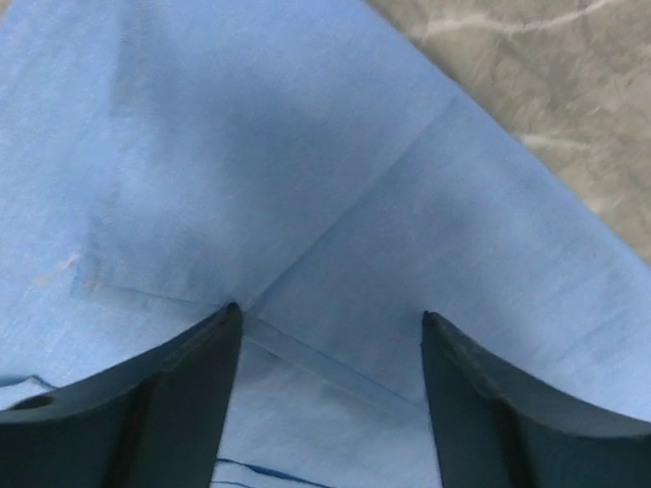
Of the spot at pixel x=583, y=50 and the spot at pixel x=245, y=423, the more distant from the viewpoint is the spot at pixel x=245, y=423.
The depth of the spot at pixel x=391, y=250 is 0.14 m.
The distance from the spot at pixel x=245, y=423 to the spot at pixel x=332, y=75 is 0.12 m.
